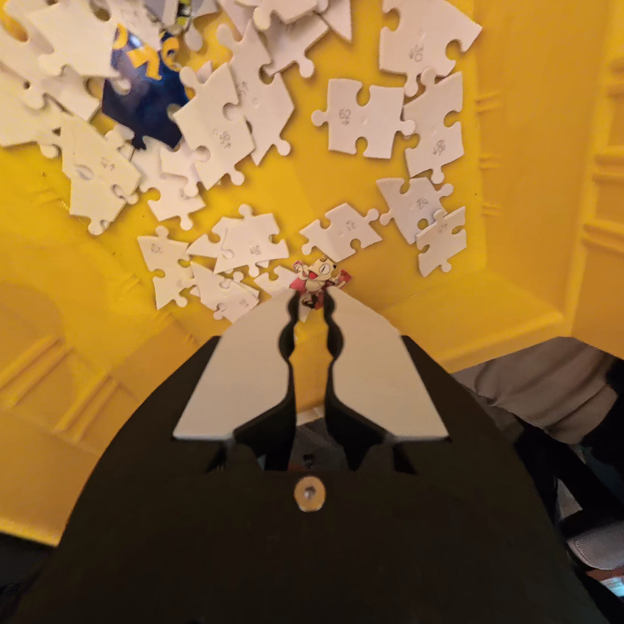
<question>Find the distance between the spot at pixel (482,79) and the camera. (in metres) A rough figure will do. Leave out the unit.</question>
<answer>0.10</answer>
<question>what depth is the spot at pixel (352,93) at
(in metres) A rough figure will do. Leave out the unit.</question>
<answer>0.10</answer>
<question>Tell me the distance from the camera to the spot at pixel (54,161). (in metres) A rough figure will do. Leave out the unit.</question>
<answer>0.11</answer>
